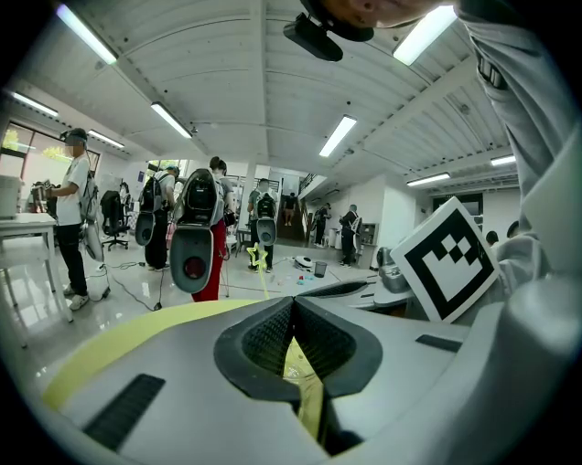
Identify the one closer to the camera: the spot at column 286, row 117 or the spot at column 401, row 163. spot at column 286, row 117
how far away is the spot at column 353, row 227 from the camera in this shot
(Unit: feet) 12.7
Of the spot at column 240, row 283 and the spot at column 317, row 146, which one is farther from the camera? spot at column 317, row 146
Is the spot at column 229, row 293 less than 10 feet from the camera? yes
